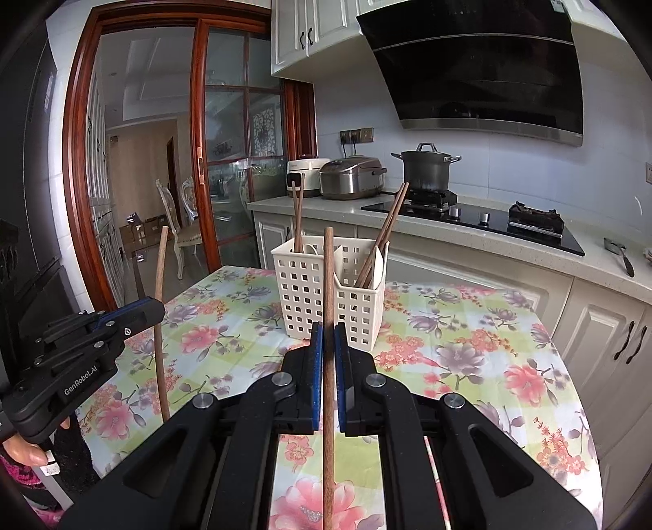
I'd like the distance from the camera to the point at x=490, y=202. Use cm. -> 98.2 cm.
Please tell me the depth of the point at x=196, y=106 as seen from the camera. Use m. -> 1.064 m.
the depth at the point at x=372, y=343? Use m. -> 0.344 m.
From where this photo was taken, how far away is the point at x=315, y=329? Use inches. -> 4.5 in.
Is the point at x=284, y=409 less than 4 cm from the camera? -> No.
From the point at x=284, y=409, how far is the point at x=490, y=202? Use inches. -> 49.4 in.
